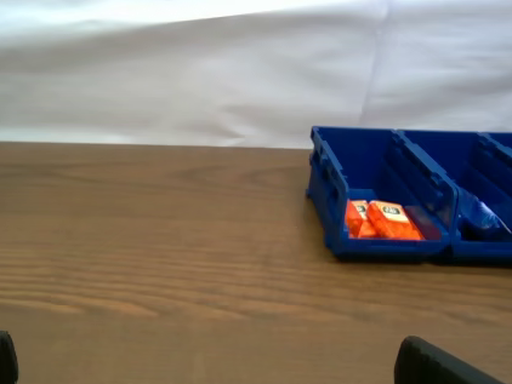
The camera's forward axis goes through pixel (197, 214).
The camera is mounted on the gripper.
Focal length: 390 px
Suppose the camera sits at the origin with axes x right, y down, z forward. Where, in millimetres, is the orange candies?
[175, 5, 384]

